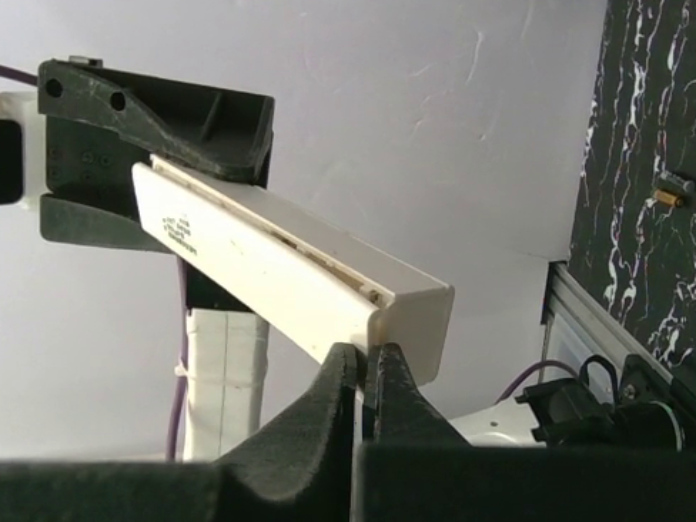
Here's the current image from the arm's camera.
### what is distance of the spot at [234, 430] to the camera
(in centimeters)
Approximately 47.3 cm

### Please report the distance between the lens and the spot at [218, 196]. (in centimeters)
Approximately 21.4 cm

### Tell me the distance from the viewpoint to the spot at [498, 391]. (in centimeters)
Approximately 90.2 cm

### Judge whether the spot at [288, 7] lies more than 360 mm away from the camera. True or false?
True

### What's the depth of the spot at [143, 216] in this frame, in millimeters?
Approximately 261 mm

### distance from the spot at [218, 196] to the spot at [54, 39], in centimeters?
Approximately 57.8 cm

